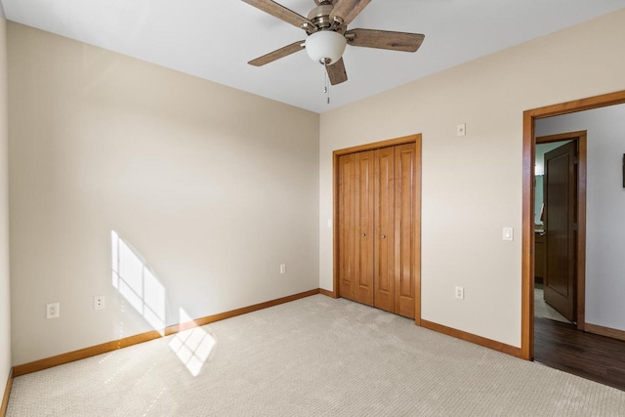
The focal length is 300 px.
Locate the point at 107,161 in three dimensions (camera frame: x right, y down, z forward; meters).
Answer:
(-1.78, -0.41, 2.60)

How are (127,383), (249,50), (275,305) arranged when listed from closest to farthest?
(127,383) < (249,50) < (275,305)

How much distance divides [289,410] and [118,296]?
1821mm

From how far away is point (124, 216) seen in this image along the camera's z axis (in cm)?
269

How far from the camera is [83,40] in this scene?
2.46m

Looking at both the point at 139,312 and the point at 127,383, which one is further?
the point at 139,312

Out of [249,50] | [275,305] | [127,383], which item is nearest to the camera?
[127,383]

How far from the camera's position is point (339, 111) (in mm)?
4109

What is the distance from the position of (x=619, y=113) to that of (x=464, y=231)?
191cm

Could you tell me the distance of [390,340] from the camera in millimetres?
2830

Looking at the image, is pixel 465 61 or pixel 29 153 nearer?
pixel 29 153

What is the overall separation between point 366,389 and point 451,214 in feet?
5.90

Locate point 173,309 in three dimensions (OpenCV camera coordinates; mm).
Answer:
(-1387, 1002, 2986)

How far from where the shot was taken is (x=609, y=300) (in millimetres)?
2930

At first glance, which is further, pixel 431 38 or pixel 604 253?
pixel 604 253

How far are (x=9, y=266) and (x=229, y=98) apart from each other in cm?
243

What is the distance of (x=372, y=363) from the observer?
7.86ft

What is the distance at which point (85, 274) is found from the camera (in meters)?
2.48

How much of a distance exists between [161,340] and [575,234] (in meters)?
4.34

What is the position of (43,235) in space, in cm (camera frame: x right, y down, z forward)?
(-208, 21, 231)

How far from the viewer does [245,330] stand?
3055mm

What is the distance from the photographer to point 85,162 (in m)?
2.49

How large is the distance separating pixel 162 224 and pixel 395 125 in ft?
8.89
